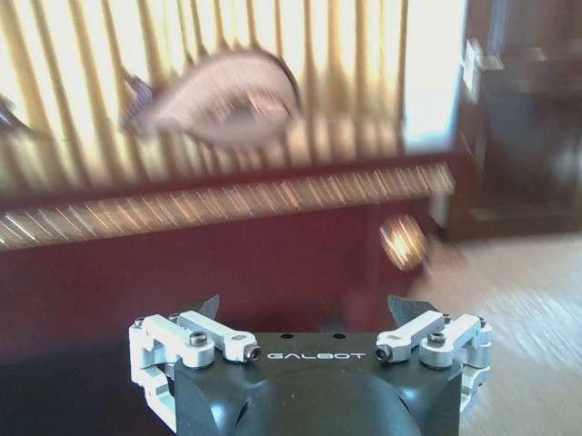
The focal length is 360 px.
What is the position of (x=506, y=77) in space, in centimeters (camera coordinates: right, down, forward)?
(101.8, -66.5, 163.9)

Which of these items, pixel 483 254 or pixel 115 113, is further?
pixel 115 113

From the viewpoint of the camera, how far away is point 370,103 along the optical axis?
253.4 cm

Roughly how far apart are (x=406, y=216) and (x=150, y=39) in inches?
84.13

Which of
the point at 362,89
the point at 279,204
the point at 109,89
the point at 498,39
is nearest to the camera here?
the point at 279,204

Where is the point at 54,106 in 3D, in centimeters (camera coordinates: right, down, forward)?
(-136.7, -66.8, 206.6)

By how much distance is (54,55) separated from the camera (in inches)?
78.36

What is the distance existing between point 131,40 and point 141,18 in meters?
0.134

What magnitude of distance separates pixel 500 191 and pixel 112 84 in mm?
2268

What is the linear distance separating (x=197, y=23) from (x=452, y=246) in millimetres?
1971

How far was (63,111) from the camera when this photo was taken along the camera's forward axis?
2.086 m

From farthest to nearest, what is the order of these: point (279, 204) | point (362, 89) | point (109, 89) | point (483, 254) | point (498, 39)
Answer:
point (362, 89) > point (109, 89) > point (483, 254) > point (498, 39) > point (279, 204)

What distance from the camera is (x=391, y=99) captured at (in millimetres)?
2529

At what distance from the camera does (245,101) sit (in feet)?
5.145

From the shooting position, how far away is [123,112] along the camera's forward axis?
2.171 m

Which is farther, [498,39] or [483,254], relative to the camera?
[483,254]

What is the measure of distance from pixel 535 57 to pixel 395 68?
994mm

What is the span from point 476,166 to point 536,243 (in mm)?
561

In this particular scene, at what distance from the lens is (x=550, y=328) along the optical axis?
1.275 metres

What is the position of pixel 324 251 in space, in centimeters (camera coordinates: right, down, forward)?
(4.9, 4.1, 46.8)

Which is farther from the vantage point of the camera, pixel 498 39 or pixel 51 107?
pixel 51 107

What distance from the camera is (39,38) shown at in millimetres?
1950

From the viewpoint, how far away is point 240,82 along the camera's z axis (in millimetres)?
1716
